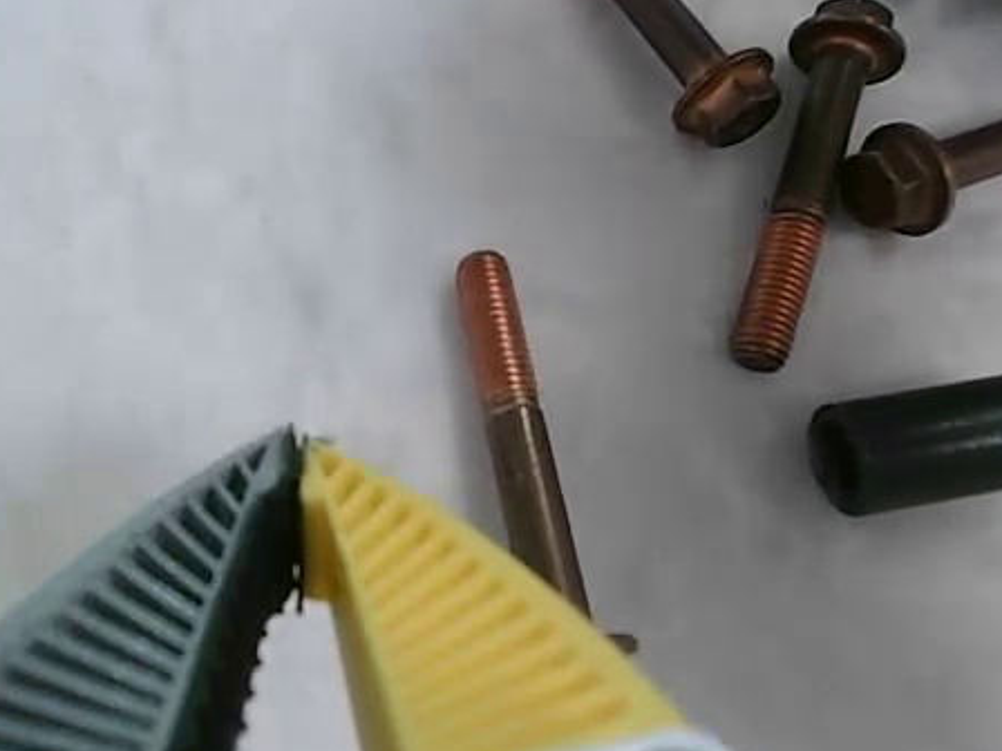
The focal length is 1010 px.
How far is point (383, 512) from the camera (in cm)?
11.5
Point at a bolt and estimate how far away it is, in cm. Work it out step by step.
Location: (515, 419)
Endpoints: (489, 441), (545, 428)
Size in the image = sqrt((545 - 489)**2 + (441 - 428)**2) = 57 px
Physical size ~ 1.0 cm
Depth = focal length * physical size / size in the image = 1010 * 1.0 / 57 = 17.7 cm
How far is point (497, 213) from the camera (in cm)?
19.8
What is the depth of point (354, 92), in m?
0.213
